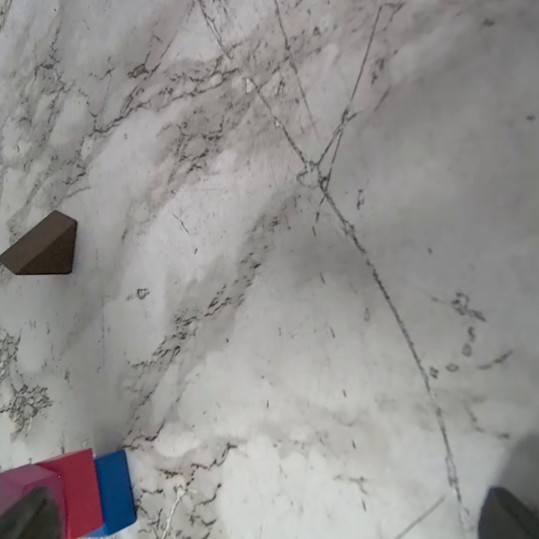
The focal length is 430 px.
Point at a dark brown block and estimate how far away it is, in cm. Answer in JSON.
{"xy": [40, 254], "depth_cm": 22.1}
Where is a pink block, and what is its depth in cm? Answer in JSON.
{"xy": [75, 466], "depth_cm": 18.0}
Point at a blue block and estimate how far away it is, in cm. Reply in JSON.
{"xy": [114, 464], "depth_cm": 19.4}
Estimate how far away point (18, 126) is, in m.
0.28
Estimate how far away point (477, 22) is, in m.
0.10
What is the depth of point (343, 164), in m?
0.12
